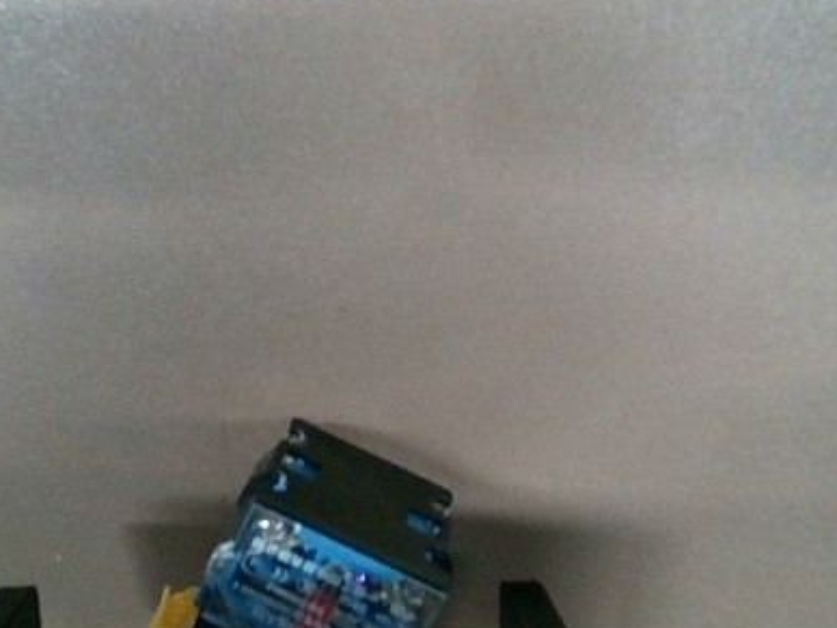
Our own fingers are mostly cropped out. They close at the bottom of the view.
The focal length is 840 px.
The TCP must translate sideways to align with the button seen at 311,607, by 0.8 centimetres to the right.
